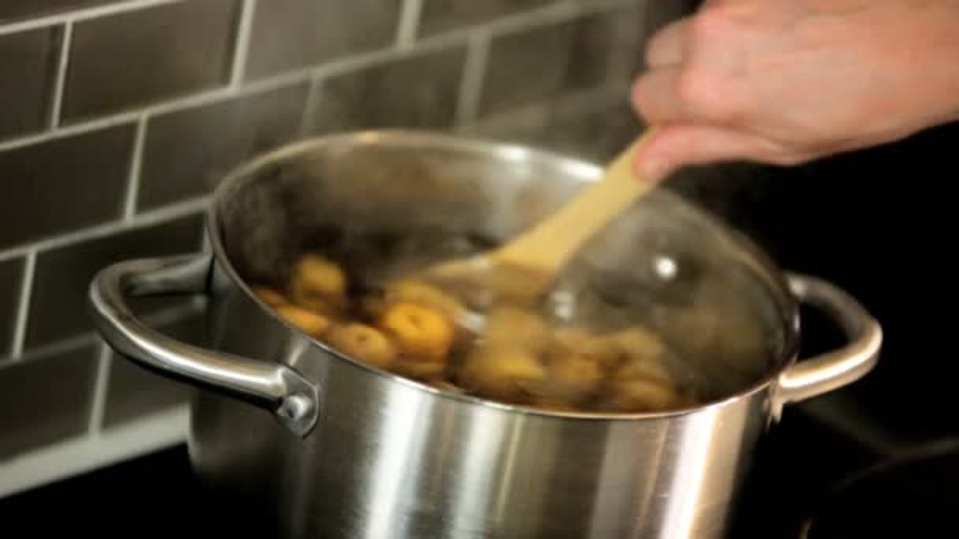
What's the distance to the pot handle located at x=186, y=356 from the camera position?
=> 80.0 cm.
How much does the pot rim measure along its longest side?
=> 24.3 cm.
